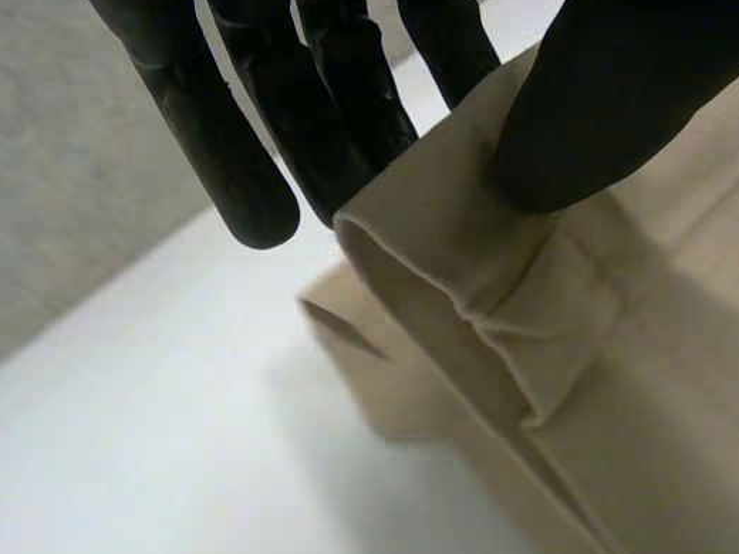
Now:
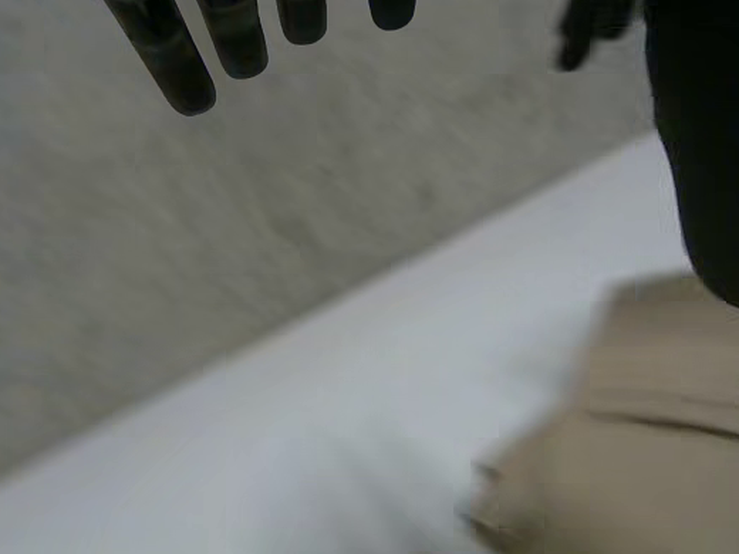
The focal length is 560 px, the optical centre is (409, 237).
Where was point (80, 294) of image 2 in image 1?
[79, 139]
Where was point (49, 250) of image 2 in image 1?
[34, 98]
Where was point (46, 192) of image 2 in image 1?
[11, 34]
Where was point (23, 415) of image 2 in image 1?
[59, 261]
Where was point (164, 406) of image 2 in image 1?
[190, 235]
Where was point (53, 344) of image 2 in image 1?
[67, 192]
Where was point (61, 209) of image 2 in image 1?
[34, 52]
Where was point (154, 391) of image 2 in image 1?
[175, 224]
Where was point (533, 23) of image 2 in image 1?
out of view
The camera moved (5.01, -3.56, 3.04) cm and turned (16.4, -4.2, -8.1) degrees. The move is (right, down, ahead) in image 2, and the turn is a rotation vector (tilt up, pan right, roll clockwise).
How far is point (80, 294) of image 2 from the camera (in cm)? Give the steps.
Same point in image 1: (79, 139)
Lens distortion: small
Without the rotation = (79, 139) rotated by (-16.4, 4.2, 8.1) degrees = (143, 260)
Parallax in x = 143 - 80 = 63 px
Pixels from centre = 143 - 409 = -266 px
Depth = (focal length * move right - pixels from centre * move ahead) / parallax = (560 * 5.01 - (-266) * 3.04) / 63 = (2805.6 - (-808.64)) / 63 = 3614.24 / 63 = 57.4 cm
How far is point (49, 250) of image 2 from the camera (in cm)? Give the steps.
Same point in image 1: (34, 98)
Lens distortion: small
Without the rotation = (34, 98) rotated by (-16.4, 4.2, 8.1) degrees = (114, 219)
Parallax in x = 114 - 49 = 65 px
Pixels from centre = 114 - 409 = -295 px
Depth = (focal length * move right - pixels from centre * move ahead) / parallax = (560 * 5.01 - (-295) * 3.04) / 65 = (2805.6 - (-896.8)) / 65 = 3702.4 / 65 = 57.0 cm
